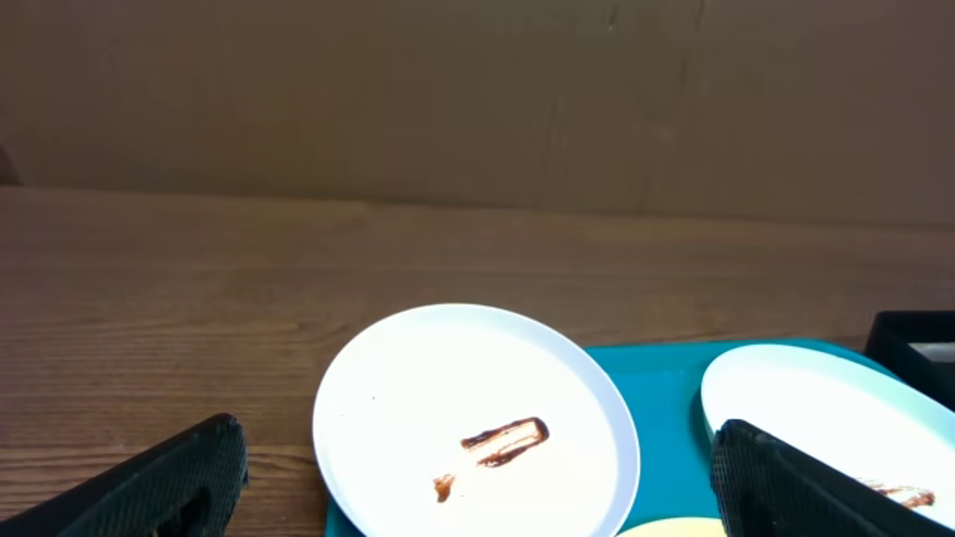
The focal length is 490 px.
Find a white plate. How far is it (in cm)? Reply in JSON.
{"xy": [452, 370], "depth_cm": 32.0}
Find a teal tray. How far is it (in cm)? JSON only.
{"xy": [654, 372], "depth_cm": 36.2}
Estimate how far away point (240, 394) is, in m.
0.313
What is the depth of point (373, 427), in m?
0.273
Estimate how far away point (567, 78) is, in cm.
55.1
